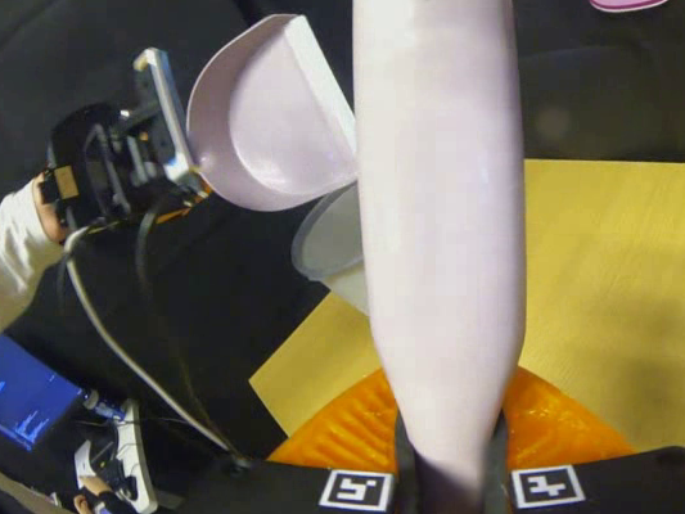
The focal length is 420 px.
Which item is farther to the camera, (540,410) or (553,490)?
(540,410)

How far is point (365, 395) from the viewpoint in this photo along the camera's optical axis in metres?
0.12

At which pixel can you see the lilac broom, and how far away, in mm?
[437, 170], 80 mm

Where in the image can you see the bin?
(334, 242)

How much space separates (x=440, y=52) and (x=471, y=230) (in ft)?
0.14

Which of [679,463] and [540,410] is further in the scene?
[540,410]

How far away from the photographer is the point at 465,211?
0.266 feet

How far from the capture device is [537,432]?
0.09m

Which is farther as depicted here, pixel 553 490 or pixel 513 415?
pixel 513 415

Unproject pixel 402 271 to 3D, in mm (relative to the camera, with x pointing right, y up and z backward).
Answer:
(13, -4, -90)

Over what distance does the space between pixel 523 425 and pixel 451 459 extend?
22 mm

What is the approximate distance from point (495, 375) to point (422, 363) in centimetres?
1.9

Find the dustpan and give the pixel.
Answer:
[269, 118]

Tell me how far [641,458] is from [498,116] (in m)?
0.10

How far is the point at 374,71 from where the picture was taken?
82mm

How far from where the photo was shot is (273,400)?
68.8cm

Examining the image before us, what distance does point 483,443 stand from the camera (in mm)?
98

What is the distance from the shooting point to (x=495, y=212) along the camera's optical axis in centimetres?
8.2

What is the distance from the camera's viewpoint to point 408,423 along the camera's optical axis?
0.10 meters

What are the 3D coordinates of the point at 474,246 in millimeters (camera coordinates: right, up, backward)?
(28, 2, -83)
